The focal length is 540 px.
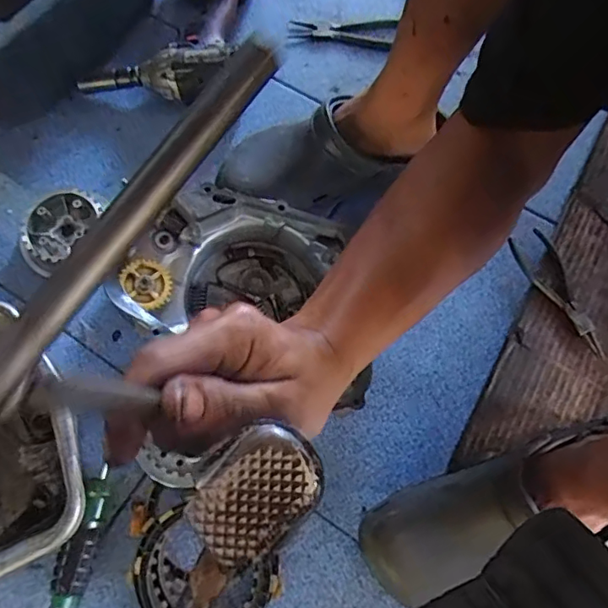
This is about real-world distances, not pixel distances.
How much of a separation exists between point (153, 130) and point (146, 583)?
489 mm

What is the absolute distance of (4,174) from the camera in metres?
0.604

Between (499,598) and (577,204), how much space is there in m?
0.527

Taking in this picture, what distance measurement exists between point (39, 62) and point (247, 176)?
11.35 inches

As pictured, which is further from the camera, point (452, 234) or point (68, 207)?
point (68, 207)

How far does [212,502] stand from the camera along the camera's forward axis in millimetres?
200

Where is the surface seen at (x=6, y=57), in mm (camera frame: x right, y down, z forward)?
(-321, -266, 545)

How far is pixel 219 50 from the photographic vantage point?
0.606 m

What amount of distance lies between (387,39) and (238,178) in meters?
0.315

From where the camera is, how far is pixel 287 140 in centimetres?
55.9

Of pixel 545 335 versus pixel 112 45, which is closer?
pixel 545 335

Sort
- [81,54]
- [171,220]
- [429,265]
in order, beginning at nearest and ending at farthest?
[429,265]
[171,220]
[81,54]

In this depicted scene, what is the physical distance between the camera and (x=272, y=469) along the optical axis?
203 mm

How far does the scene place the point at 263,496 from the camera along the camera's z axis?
7.91 inches

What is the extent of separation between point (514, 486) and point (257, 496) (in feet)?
1.028

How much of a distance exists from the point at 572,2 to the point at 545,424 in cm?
36.0

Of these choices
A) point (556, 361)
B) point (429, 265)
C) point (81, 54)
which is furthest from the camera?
point (81, 54)

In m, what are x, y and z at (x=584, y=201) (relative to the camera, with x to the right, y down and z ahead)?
(0.309, -0.114, 0.617)

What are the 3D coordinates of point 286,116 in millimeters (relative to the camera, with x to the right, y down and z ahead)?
(-22, -232, 655)

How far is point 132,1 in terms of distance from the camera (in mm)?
635

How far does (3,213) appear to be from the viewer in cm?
58.8

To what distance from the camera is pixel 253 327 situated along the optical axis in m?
0.232

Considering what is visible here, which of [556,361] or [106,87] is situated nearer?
[556,361]
